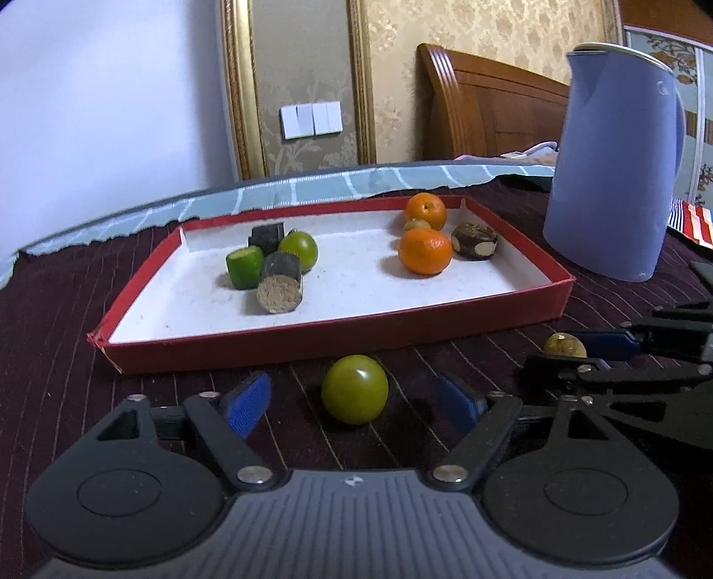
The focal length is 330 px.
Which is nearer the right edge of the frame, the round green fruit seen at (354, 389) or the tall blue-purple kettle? the tall blue-purple kettle
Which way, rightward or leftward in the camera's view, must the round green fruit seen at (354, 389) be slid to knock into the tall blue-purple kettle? rightward
